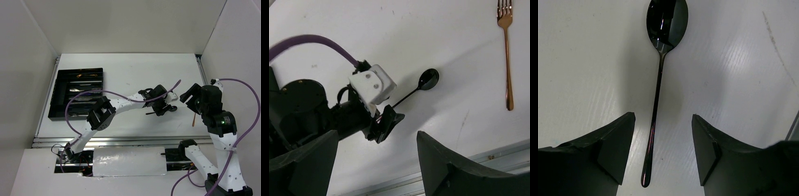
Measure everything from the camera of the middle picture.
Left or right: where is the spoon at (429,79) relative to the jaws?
right
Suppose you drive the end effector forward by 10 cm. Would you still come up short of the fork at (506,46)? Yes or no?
yes
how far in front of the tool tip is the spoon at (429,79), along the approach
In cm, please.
22 cm
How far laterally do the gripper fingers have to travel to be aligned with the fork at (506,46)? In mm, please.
231 mm to the right
